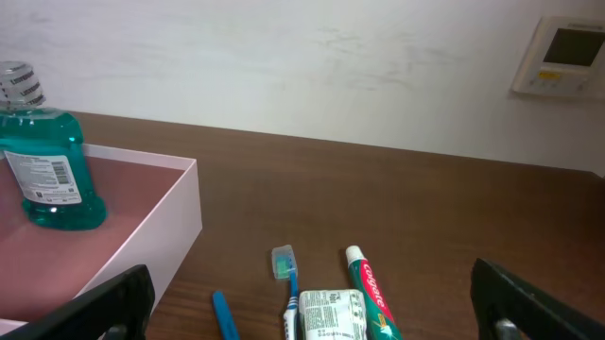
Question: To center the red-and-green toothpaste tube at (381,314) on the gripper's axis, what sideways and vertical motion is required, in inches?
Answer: In the wrist camera view, aligning the jaws with the red-and-green toothpaste tube at (381,314) takes a move of 2.7 inches right and 5.9 inches down.

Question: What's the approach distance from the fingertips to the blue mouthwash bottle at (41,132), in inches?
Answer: The approach depth from the fingertips to the blue mouthwash bottle at (41,132) is about 7.5 inches.

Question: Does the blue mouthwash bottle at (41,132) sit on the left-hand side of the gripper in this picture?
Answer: Yes

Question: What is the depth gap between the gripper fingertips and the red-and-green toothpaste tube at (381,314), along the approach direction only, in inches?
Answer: The gripper's remaining advance to be level with the red-and-green toothpaste tube at (381,314) is 4.5 inches.

